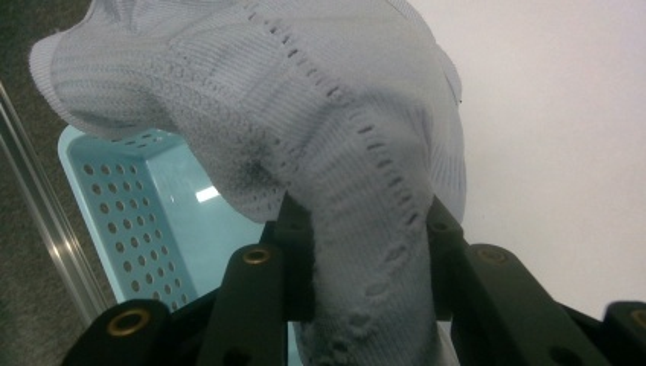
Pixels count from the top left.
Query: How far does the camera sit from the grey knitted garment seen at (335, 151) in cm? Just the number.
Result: 8.3
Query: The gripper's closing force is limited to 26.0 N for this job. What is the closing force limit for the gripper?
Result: 26.0 N
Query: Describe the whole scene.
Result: A black gripper is holding a light grey knitted fabric item up close to the camera. Behind it is a light blue plastic basket with holes in its side, next to a plain white surface. A metal edge and a dark grey speckled surface are visible on the left.
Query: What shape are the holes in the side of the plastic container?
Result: Round
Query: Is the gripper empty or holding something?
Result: Holding something
